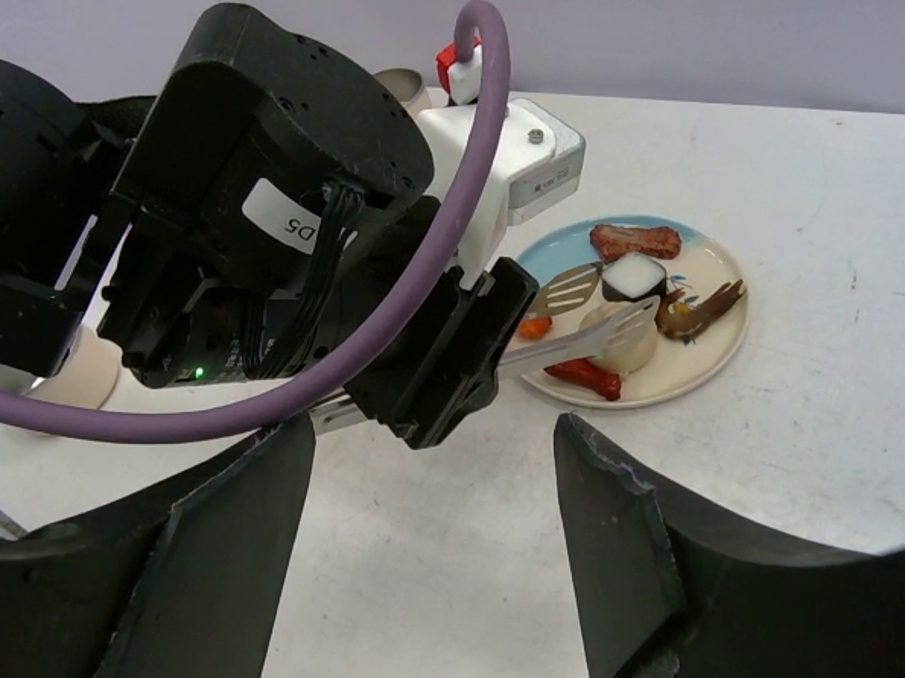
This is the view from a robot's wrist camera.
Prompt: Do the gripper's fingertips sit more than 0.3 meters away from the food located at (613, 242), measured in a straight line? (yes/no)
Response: Yes

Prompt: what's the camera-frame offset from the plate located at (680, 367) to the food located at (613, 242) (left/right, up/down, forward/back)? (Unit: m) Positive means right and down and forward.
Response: [-0.029, -0.111, 0.084]

